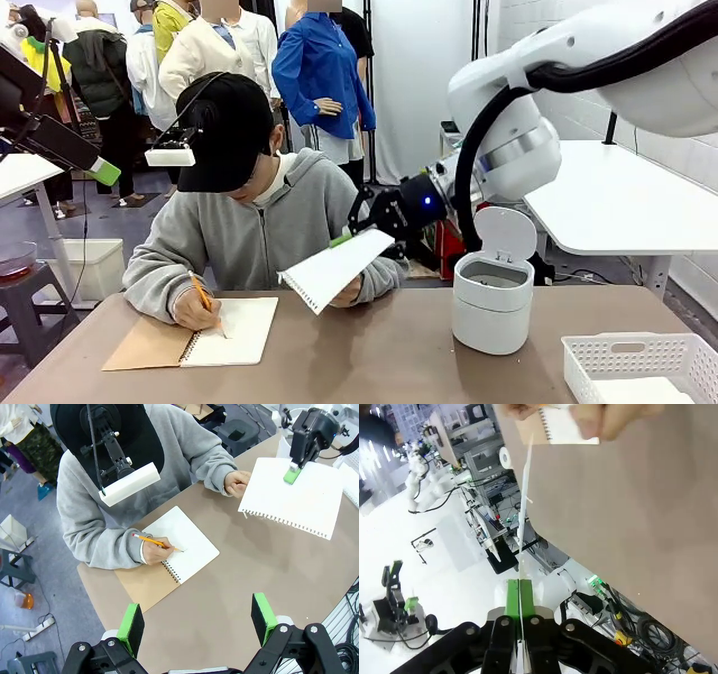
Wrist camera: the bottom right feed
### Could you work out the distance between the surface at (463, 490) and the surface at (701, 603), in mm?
Roughly 2679 millimetres.

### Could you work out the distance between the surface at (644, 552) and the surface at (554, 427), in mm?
Roughly 294 millimetres.

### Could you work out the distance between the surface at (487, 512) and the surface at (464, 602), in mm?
Roughly 1166 millimetres.

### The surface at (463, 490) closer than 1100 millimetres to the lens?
No.

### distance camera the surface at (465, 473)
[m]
Roughly 2.044 metres.

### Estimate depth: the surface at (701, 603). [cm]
Roughly 28.4 centimetres.

